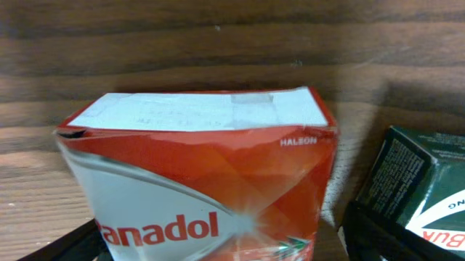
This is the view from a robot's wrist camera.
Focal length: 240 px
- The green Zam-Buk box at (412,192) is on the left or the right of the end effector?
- Right
